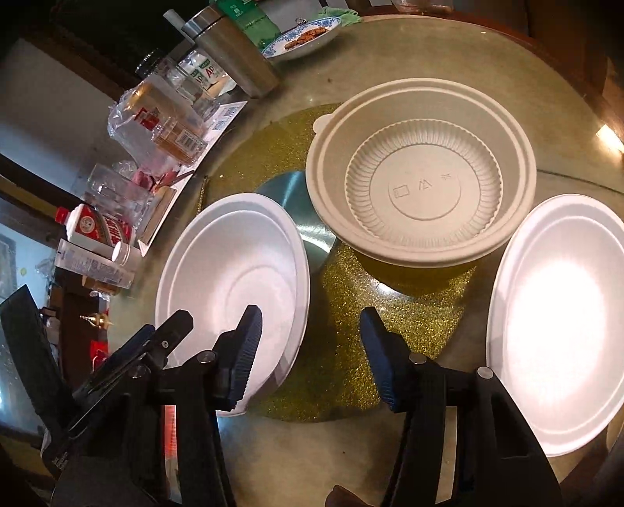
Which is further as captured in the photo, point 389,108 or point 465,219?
point 389,108

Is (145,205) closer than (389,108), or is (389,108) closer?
(389,108)

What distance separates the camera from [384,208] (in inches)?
6.54

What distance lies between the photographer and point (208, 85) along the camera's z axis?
576 millimetres

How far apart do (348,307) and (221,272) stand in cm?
11.4

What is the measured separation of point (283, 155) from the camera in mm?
249

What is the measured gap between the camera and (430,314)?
13.9 cm

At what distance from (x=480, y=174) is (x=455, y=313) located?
10.0 cm

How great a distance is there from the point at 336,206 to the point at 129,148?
40.5 cm

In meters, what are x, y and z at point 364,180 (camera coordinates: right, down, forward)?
(0.043, -0.057, 0.177)

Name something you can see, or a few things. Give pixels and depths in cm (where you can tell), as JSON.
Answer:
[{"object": "beige ribbed plastic bowl", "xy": [421, 175], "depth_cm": 15.9}, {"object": "white foam plate", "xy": [557, 319]}]

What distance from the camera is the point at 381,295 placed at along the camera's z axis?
159mm

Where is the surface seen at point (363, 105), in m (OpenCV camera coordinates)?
(0.042, -0.114, 0.155)

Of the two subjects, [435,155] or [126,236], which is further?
[126,236]

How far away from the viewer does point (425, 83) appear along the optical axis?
0.13 m

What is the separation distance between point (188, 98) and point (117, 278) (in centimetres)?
35.0

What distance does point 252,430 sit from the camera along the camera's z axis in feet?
0.62

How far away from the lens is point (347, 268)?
0.18 metres
